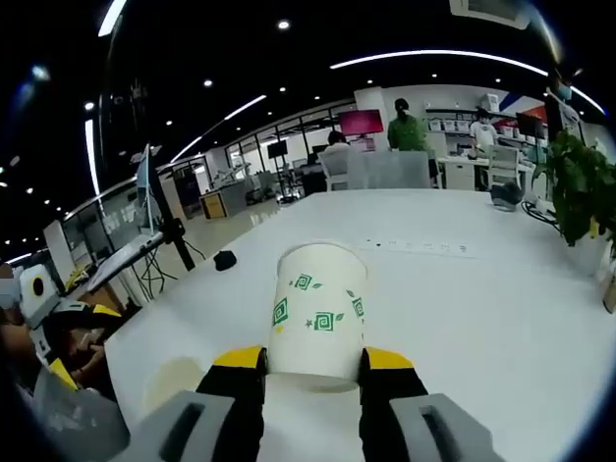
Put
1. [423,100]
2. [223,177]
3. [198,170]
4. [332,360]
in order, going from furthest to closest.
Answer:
[198,170] > [223,177] > [423,100] > [332,360]

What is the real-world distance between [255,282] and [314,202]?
2.085 feet

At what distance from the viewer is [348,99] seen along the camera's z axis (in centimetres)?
439.9

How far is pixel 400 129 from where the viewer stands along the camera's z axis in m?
1.854

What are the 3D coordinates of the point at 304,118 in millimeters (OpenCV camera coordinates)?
(-115, -3032, 4954)

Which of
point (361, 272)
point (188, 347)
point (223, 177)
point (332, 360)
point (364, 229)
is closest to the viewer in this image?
point (332, 360)

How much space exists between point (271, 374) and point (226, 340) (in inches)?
9.92

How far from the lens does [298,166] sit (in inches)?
193.38

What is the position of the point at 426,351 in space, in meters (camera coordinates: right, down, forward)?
(0.145, 0.144, 0.189)

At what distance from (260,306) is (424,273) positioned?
1.008 ft

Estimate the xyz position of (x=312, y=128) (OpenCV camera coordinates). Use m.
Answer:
(0.118, -2.702, 4.993)

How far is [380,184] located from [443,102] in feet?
13.676

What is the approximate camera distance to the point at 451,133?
3184mm

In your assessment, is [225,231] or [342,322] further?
[225,231]

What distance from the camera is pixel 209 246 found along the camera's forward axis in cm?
296.0

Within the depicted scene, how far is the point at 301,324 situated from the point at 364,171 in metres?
1.040

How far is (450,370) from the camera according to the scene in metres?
0.152

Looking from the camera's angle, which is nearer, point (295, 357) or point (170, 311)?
point (295, 357)

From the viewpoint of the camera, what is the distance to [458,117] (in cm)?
303.0

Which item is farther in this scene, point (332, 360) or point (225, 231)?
point (225, 231)

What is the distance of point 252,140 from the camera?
207.98 inches

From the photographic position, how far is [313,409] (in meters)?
0.158

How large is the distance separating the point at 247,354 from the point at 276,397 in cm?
15.9
